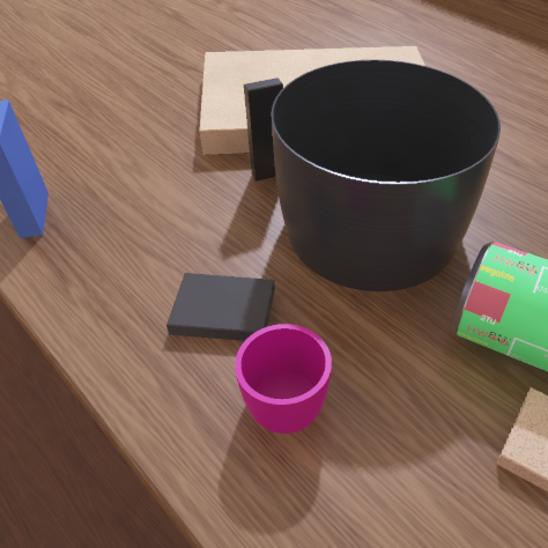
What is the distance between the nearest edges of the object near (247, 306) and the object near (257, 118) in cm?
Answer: Approx. 12.4 centimeters.
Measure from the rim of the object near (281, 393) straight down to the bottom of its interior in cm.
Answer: Approx. 4.0 centimeters.
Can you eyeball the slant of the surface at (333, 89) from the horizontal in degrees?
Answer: Approx. 89°.
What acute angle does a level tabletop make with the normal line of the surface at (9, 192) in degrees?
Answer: Approx. 0°.
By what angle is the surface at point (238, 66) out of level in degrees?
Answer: Approx. 0°.
